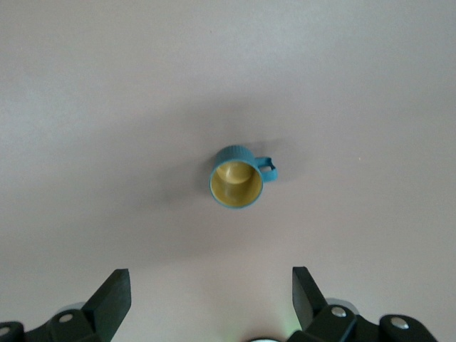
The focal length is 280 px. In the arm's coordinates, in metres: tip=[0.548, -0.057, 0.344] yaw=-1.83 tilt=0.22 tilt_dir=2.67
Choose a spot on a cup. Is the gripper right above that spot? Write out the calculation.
Cup: at (238, 177)
Spot straight below the gripper: (230, 141)
Error right in the picture ~ 0.014 m
Error up in the picture ~ -0.067 m
Picture right, in the arm's axes = (cos(yaw), sin(yaw)) = (cos(-1.83), sin(-1.83)) = (-0.256, -0.967)
Picture up, in the arm's axes = (-sin(yaw), cos(yaw)) = (0.967, -0.256)
Move = error right * picture right + error up * picture up = 0.014 * (-0.256, -0.967) + (-0.067) * (0.967, -0.256) = (-0.068, 0.004) m
New position = tip + move = (0.548, -0.057) + (-0.068, 0.004) = (0.480, -0.053) m
Distance to move = sqrt((-0.068)**2 + 0.004**2) = 0.068 m
Lined up (within 0.02 m)? 0.068 >= 0.02, so no
